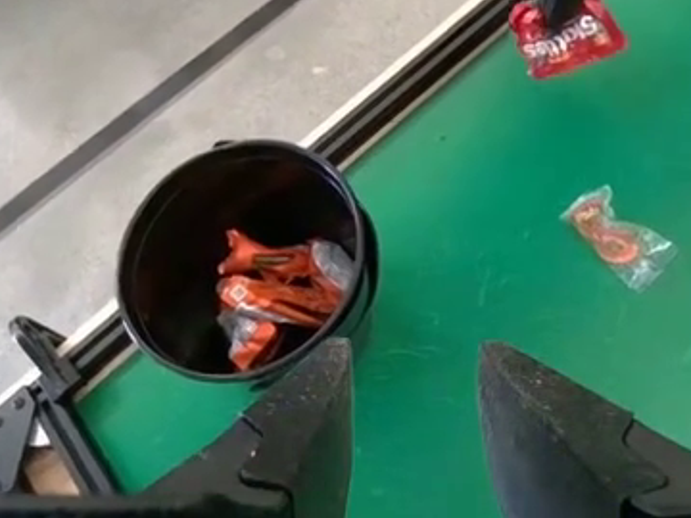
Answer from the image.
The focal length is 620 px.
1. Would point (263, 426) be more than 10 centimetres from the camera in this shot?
no
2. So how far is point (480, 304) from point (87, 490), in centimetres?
29.2
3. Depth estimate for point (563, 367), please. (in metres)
0.396
